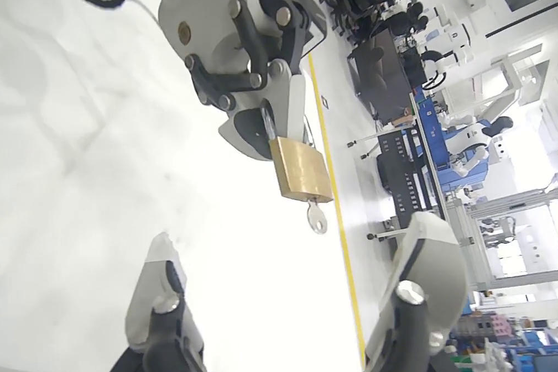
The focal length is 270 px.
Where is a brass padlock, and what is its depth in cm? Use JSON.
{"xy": [302, 168], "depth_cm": 15.2}
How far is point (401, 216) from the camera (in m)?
2.74
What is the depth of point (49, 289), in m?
0.20
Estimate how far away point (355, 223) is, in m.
2.55
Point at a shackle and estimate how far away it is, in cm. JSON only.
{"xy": [266, 116], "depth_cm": 15.4}
